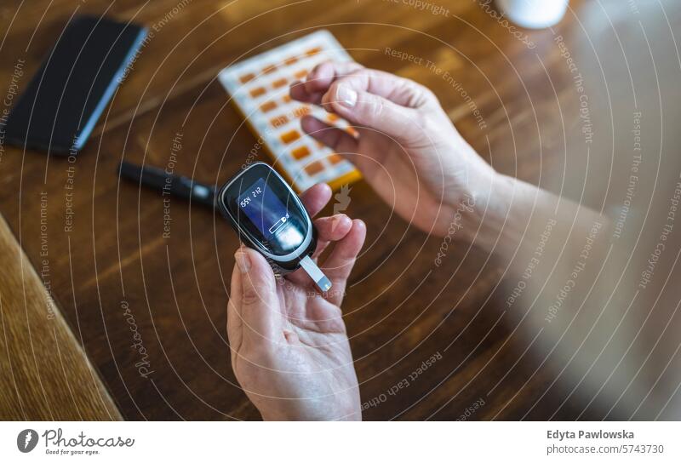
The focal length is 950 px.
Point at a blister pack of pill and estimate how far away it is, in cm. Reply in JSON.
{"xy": [286, 113], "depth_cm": 72.1}
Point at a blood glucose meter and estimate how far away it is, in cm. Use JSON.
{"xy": [271, 220], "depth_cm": 61.7}
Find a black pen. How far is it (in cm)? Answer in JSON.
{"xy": [168, 183], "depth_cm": 69.7}
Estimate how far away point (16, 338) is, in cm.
64.4
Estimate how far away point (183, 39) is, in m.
0.765
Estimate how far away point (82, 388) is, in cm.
63.2
